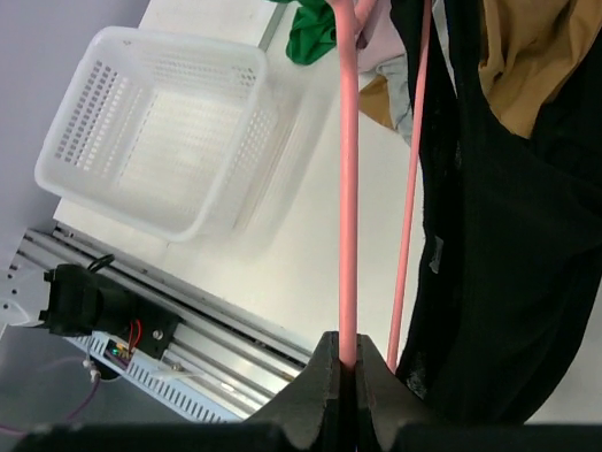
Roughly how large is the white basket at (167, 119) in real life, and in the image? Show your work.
Real span: about 26.2 cm
Opposite edges: (125, 222), (202, 38)
Span in pixels = sqrt((202 - 125)^2 + (222 - 38)^2) = 199 px
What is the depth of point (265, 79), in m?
0.547
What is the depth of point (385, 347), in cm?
52.8
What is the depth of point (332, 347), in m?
0.121
